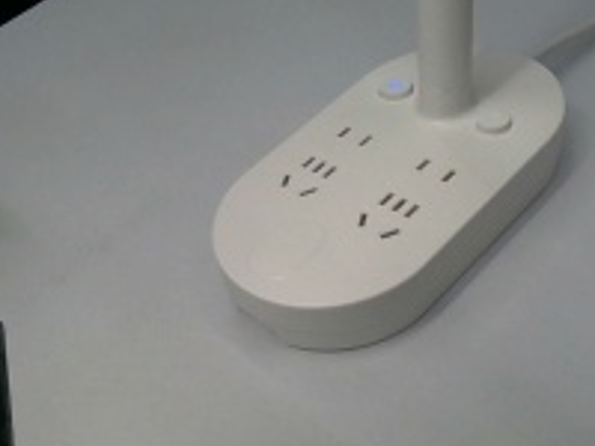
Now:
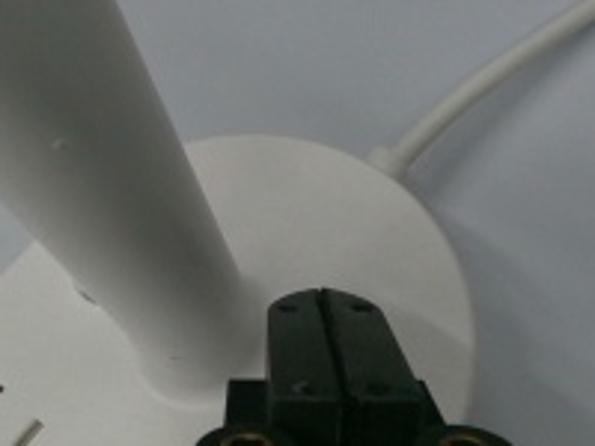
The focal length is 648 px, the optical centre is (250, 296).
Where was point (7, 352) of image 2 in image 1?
[352, 116]
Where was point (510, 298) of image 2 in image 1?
[582, 122]
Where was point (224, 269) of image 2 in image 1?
[471, 52]
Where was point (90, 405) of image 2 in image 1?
[396, 128]
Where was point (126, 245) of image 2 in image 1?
[453, 17]
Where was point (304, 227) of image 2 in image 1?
[489, 71]
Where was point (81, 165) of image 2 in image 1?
out of view
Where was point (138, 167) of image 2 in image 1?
out of view
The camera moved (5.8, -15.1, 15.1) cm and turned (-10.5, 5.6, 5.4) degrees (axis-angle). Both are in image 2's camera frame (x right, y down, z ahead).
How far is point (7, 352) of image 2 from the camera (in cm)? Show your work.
In image 1: (352, 116)
Lens distortion: small
Without the rotation = (352, 116) rotated by (10.5, -5.6, -5.4) degrees = (269, -24)
Shift in y = -24 − 352 = -376 px
Pixels from centre = -24 − 296 = -320 px
Depth = (focal length × move down − pixels from centre × move ahead) / shift = (648 × (-15.1) − (-320) × 15.1) / (-376) = (-9784.8 − (-4832)) / (-376) = -4952.8 / (-376) = 13.2 cm
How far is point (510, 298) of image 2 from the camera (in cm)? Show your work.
In image 1: (582, 122)
Lens distortion: small
Without the rotation = (582, 122) rotated by (10.5, -5.6, -5.4) degrees = (503, -32)
Shift in y = -32 − 298 = -330 px
Pixels from centre = -32 − 296 = -328 px
Depth = (focal length × move down − pixels from centre × move ahead) / shift = (648 × (-15.1) − (-328) × 15.1) / (-330) = (-9784.8 − (-4952.8)) / (-330) = -4832 / (-330) = 14.6 cm
